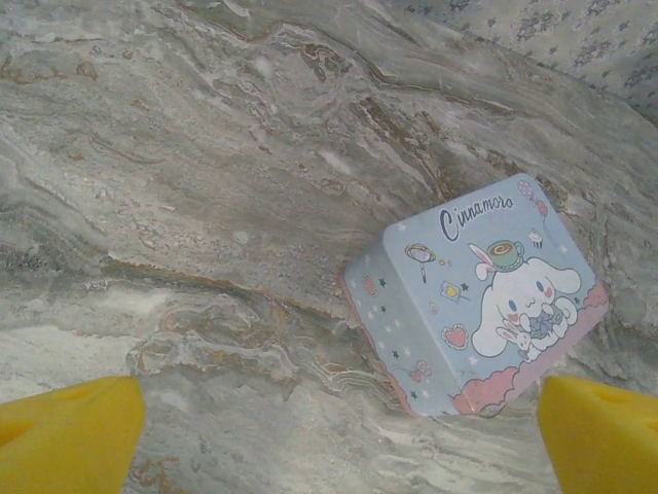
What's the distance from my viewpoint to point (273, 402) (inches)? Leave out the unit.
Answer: 10.2
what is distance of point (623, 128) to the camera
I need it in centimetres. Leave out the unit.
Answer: 60.4
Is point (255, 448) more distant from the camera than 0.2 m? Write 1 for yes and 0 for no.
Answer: 1
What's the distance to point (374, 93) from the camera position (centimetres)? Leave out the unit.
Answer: 40.4
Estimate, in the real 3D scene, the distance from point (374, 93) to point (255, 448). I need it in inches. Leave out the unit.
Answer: 13.1
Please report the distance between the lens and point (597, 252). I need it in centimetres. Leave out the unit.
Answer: 46.6
